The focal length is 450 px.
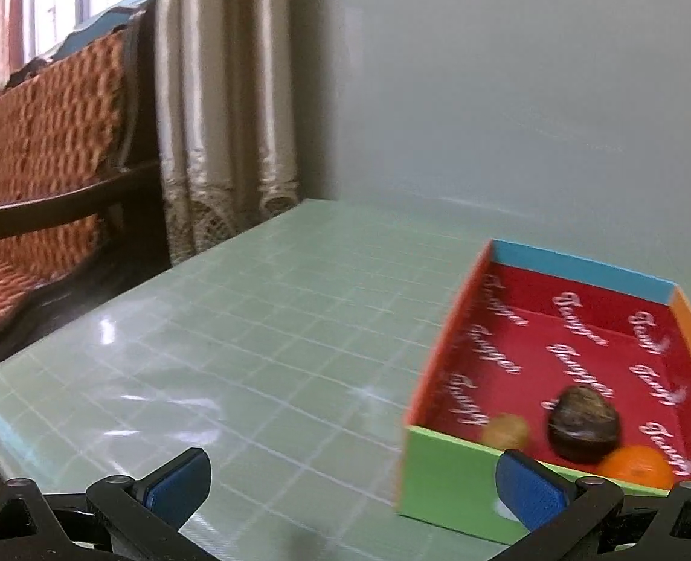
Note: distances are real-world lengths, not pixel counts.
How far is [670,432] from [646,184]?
360 mm

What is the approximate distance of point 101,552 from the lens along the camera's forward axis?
0.057 meters

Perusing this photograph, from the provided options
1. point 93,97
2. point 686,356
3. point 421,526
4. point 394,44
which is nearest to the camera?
point 421,526

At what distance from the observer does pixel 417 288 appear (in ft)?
1.294

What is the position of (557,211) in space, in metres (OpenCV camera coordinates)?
(0.271, -0.096, 0.535)

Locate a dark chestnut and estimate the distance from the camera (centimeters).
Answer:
(583, 423), 20.0 centimeters

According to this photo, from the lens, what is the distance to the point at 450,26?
0.522 m

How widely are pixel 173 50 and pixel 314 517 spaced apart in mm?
637

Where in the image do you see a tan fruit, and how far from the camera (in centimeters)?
[505, 432], 19.7 centimeters

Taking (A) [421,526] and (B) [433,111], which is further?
(B) [433,111]

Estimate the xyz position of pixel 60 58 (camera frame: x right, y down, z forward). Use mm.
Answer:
(-689, -572, 845)

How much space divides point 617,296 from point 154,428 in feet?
1.136

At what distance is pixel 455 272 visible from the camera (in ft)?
1.403

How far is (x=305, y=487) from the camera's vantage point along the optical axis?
19.8cm

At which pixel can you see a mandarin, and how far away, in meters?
(638, 467), 0.154 meters

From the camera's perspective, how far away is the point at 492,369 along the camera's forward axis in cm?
28.2

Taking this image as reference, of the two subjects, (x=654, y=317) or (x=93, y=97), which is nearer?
(x=654, y=317)

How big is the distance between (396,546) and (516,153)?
1.664ft

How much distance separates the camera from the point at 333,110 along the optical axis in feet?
2.164

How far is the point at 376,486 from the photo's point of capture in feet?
0.654
